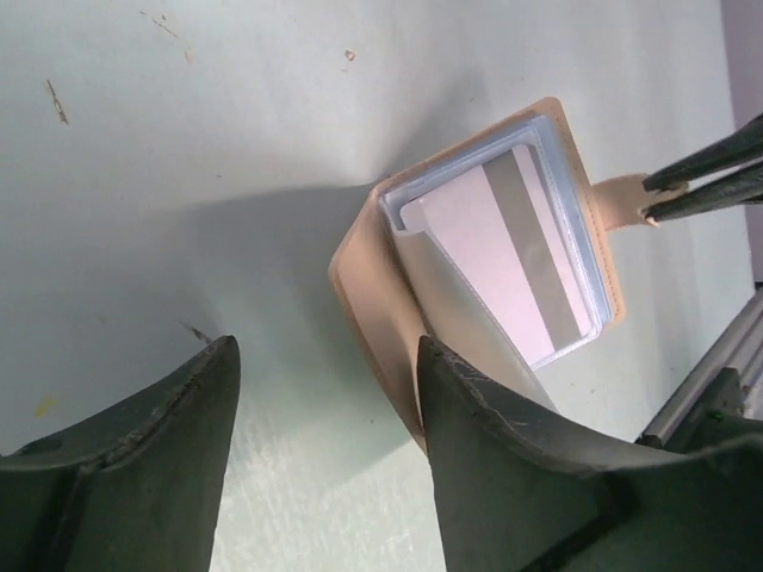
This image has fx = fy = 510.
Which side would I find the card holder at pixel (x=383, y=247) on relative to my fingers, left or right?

Pretty sure it's right.

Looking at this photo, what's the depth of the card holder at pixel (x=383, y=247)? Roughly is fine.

Roughly 7in from the viewpoint.

